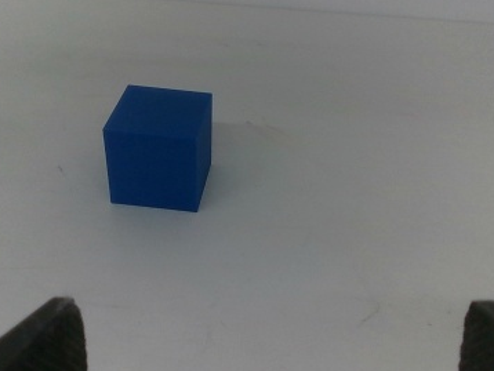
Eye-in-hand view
Q1. What distance is the blue cube seen at (159, 148) from the camera at in centimeters? Roughly is fine. Return JSON.
A1. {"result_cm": 34}

Q2. Relative to the gripper, is the blue cube seen at (159, 148) on the left? Return JSON.
A2. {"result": true}

